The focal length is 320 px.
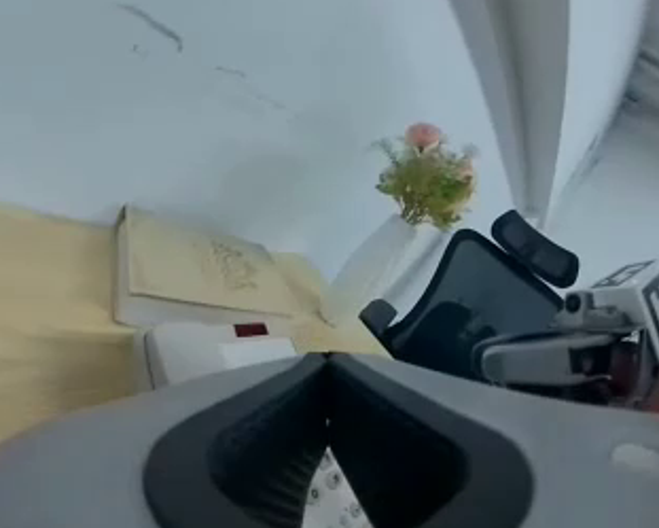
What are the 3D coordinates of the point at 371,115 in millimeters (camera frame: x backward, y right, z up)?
(-537, 78, 269)

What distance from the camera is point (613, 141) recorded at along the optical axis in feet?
7.38

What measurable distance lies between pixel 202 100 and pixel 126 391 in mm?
325

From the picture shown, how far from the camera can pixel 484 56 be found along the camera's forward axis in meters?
0.62

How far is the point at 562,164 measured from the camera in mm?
1274

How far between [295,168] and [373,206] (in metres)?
0.29

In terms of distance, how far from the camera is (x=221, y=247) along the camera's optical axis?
43.8 centimetres

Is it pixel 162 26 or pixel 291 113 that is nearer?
pixel 162 26

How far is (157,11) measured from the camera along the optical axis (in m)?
0.24

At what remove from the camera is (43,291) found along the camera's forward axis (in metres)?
0.25

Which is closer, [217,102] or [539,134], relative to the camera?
[217,102]

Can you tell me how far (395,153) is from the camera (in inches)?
17.01

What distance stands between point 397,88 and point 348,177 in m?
0.20

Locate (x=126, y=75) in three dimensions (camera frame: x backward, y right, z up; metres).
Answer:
(-0.270, -0.222, 0.192)

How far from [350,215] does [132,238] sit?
1.564ft

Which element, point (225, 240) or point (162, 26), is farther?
point (225, 240)

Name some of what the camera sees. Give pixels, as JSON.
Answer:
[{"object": "telephone", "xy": [204, 344]}]

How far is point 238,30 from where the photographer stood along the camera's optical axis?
0.30m
